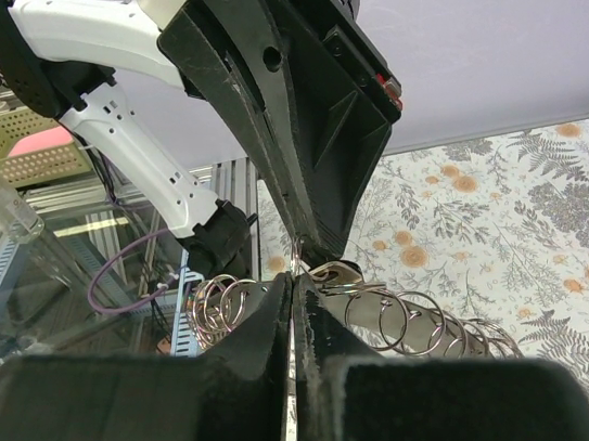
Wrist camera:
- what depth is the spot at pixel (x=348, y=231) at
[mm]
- ~167 mm
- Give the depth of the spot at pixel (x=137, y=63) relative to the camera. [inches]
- ~14 in
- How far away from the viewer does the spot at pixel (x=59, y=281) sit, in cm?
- ~73 cm
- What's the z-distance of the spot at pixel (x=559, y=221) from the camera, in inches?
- ~25 in
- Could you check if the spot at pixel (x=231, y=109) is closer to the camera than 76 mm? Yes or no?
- no
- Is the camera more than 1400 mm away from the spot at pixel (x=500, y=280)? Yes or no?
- no
